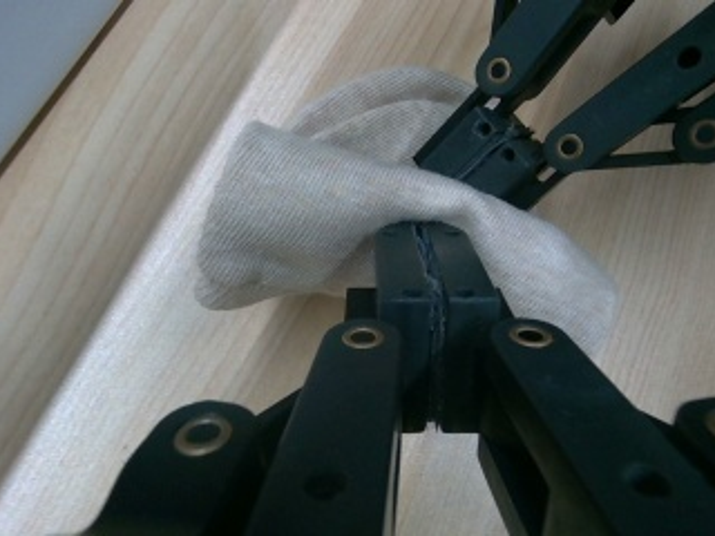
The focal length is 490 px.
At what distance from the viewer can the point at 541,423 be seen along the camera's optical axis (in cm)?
5.4

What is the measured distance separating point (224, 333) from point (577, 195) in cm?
11.6

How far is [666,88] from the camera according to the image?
8.0cm

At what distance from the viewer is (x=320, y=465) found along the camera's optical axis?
51 millimetres

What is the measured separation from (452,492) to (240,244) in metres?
0.088

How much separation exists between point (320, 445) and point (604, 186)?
0.139 metres

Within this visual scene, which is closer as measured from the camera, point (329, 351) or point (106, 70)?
point (329, 351)

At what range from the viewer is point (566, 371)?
61mm

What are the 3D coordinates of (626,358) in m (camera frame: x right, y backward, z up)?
(0.080, -0.140, -0.027)

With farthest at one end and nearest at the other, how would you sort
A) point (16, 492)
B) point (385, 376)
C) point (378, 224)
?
point (16, 492) → point (378, 224) → point (385, 376)

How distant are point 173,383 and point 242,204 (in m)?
0.067

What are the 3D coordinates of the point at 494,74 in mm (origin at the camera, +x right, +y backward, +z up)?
(28, -97, 39)

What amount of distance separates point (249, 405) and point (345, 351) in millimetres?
70

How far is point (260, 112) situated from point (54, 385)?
0.093m

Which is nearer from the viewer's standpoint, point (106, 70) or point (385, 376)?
point (385, 376)

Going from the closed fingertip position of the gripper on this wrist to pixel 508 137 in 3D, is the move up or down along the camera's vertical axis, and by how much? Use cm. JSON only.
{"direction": "up", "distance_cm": 3.4}

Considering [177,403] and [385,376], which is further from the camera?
[177,403]

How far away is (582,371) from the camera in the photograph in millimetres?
61

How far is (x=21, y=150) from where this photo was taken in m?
0.141

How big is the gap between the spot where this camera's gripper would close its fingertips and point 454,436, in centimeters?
4.3

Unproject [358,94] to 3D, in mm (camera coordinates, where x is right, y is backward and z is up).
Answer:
(0, -106, 38)

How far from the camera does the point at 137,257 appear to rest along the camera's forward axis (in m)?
0.136

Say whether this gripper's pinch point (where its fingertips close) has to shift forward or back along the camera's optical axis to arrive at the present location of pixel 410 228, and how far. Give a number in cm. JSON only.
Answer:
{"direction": "back", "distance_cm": 2.2}

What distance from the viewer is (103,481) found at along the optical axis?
0.121 metres

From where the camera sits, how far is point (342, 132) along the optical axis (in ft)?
0.351

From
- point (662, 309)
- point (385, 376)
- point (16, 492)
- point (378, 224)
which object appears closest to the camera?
point (385, 376)

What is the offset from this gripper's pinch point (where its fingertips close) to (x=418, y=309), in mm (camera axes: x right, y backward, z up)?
(-7, 41, 1)
